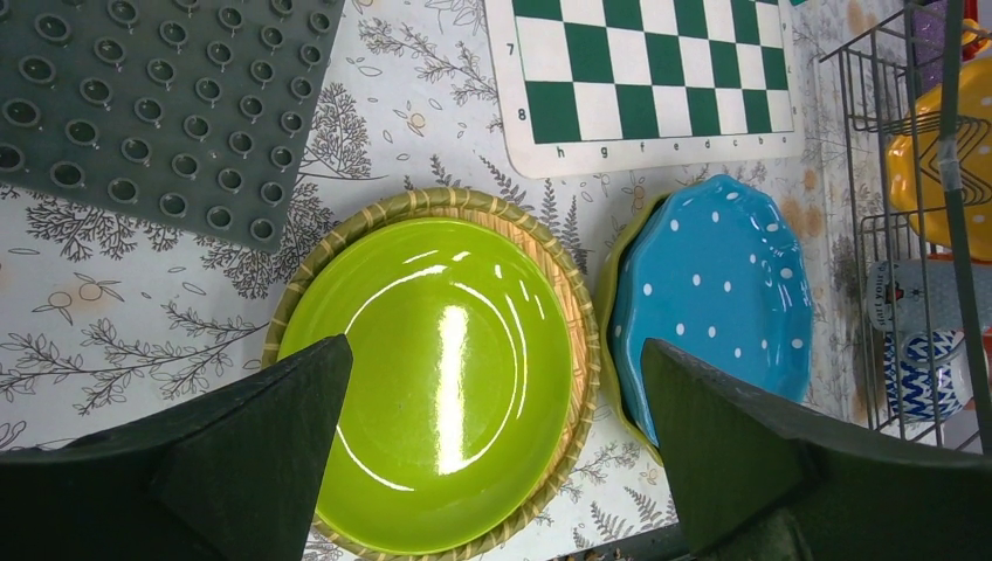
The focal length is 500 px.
Between the grey studded baseplate near (x=159, y=90) and the dotted plate near (x=714, y=289), the object the gripper's fingertips would have to travel farther to reach is the dotted plate.
Toward the grey studded baseplate near (x=159, y=90), the green plate near (x=435, y=295) must move in the image in this vertical direction: up.
In image coordinates, the green plate near (x=435, y=295) lies on the following side of the gripper: left.
